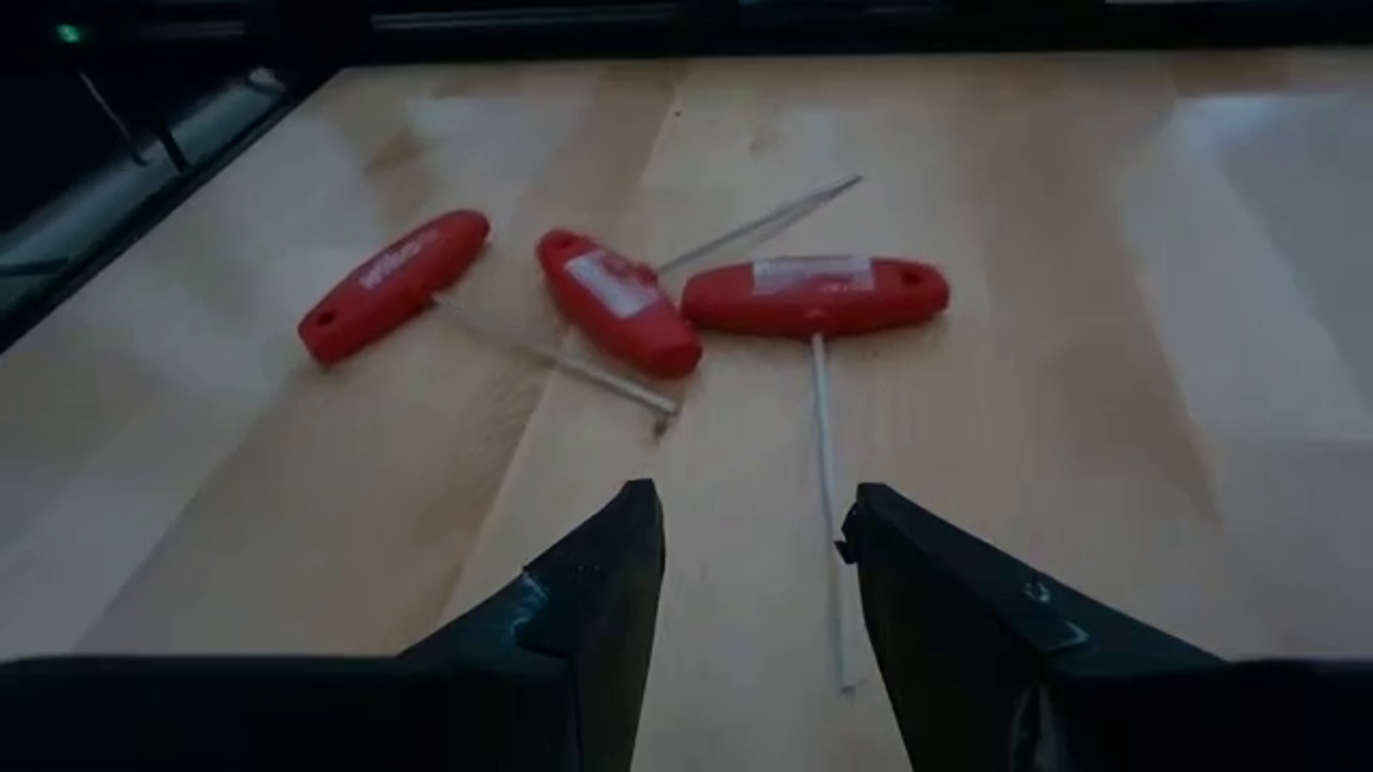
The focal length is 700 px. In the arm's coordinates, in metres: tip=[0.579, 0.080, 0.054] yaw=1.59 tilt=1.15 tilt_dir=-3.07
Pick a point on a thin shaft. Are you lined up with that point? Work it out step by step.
Thin shaft: at (794, 211)
Going straight down, the gripper lands at: (771, 656)
Error right in the picture ~ 0.021 m
Error up in the picture ~ 0.164 m
Picture right, in the arm's axes = (cos(yaw), sin(yaw)) = (cos(1.59), sin(1.59)) = (-0.019, 1.000)
Picture up, in the arm's axes = (-sin(yaw), cos(yaw)) = (-1.000, -0.019)
Move = error right * picture right + error up * picture up = 0.021 * (-0.019, 1.000) + 0.164 * (-1.000, -0.019) = (-0.164, 0.018) m
Goal = tip + move = (0.579, 0.080) + (-0.164, 0.018) = (0.415, 0.098) m
Distance to move = sqrt((-0.164)**2 + 0.018**2) = 0.165 m
Lined up (within 0.02 m)? 0.165 >= 0.02, so no
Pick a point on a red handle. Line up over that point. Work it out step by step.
Red handle: at (382, 292)
Going straight down, the gripper lands at: (771, 656)
Error right in the picture ~ -0.116 m
Error up in the picture ~ 0.118 m
Picture right, in the arm's axes = (cos(yaw), sin(yaw)) = (cos(1.59), sin(1.59)) = (-0.019, 1.000)
Picture up, in the arm's axes = (-sin(yaw), cos(yaw)) = (-1.000, -0.019)
Move = error right * picture right + error up * picture up = -0.116 * (-0.019, 1.000) + 0.118 * (-1.000, -0.019) = (-0.116, -0.118) m
Goal = tip + move = (0.579, 0.080) + (-0.116, -0.118) = (0.463, -0.038) m
Distance to move = sqrt((-0.116)**2 + (-0.118)**2) = 0.165 m
Lined up already (within 0.02 m)? 0.165 >= 0.02, so no
